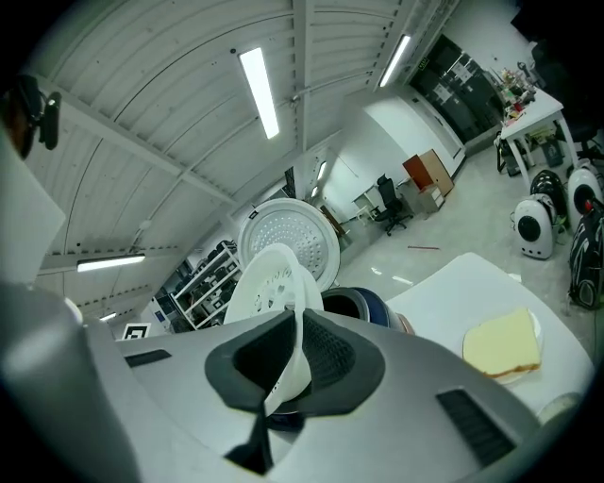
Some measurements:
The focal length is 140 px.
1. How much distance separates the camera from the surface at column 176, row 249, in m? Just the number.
2.919
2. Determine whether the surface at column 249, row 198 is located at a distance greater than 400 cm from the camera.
No.
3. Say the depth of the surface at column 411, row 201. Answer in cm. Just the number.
234.7
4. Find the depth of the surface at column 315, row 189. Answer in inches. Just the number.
190.0
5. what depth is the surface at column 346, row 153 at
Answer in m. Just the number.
3.519
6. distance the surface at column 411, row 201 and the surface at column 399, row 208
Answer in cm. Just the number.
27.9
